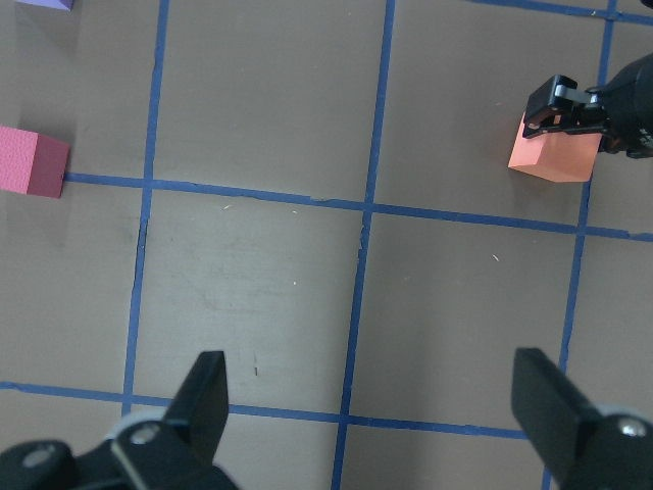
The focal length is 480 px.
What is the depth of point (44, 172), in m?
0.472
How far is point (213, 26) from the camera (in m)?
0.508
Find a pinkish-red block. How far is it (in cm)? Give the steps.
Position in the image: (33, 157)
Endpoints: (23, 193), (36, 132)
Size in pixels = sqrt((36 - 23)^2 + (193 - 132)^2) = 62 px
Actual size: about 5.9 cm
Distance from the camera = focal length * actual size / size in pixels = 480 * 5.9 / 62 = 45.7 cm
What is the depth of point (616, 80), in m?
0.360
